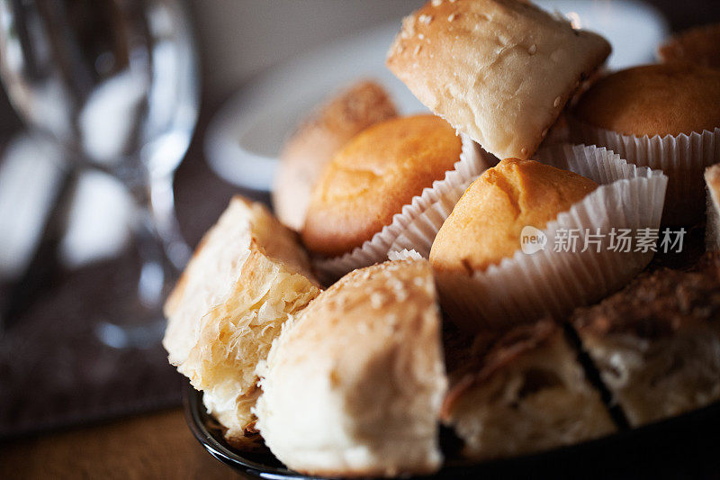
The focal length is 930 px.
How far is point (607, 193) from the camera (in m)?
0.265
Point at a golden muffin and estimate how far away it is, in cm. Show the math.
Position in the image: (504, 212)
Edge pixels: (430, 261), (569, 171)
Size in pixels = √((569 − 430)² + (261 − 171)²) = 166 px
Actual size ≈ 4.9 cm
Distance from the camera = focal length × actual size / size in pixels = 930 × 4.9 / 166 = 27.5 cm
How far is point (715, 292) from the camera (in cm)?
24.2
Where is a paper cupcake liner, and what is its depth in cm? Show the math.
Position in the image: (559, 266)
Edge pixels: (469, 327), (661, 172)
Size in pixels = √((661 − 469)² + (327 − 172)²) = 247 px
Actual size ≈ 7.1 cm
Distance from the camera = focal length × actual size / size in pixels = 930 × 7.1 / 247 = 26.7 cm
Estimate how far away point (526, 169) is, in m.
0.278
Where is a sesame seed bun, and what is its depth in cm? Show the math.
Position in the image: (359, 378)
Edge pixels: (316, 474), (411, 259)
Size in pixels = √((411 − 316)² + (474 − 259)²) = 235 px
Actual size ≈ 6.2 cm
Distance from the camera = focal length × actual size / size in pixels = 930 × 6.2 / 235 = 24.5 cm
